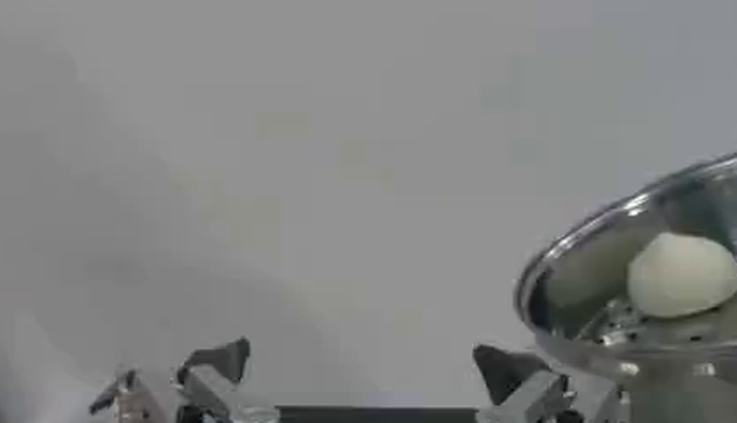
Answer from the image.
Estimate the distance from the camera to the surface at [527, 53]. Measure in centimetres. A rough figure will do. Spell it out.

Sixty-five centimetres.

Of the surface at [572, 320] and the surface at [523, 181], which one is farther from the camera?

The surface at [523, 181].

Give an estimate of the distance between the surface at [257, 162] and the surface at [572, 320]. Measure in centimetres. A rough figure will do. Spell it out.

Thirty-nine centimetres.

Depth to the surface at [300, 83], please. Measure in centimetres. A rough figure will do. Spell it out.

Sixty-six centimetres.

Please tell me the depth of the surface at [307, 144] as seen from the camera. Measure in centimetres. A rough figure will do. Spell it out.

Sixty-seven centimetres.

